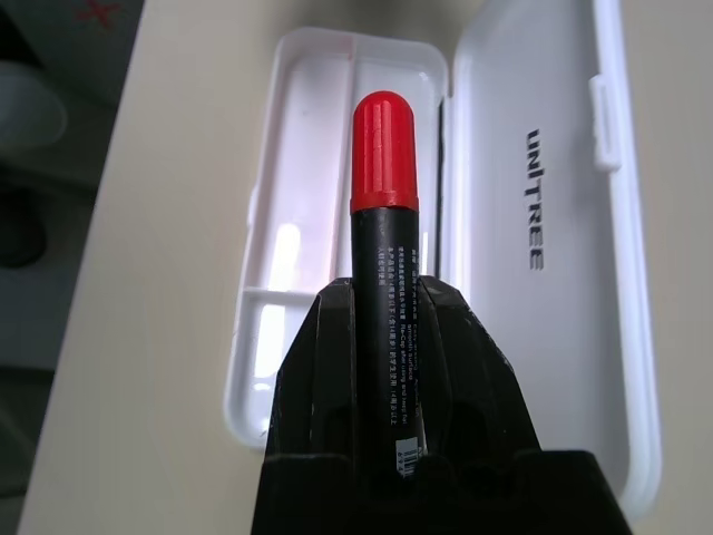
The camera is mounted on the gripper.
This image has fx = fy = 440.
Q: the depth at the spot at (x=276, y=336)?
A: That's 191 millimeters.
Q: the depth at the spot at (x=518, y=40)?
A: That's 179 millimeters.
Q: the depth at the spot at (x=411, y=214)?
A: That's 122 millimeters.
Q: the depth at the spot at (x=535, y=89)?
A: That's 165 millimeters.
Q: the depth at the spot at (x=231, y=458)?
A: That's 179 millimeters.
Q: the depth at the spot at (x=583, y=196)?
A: That's 134 millimeters.
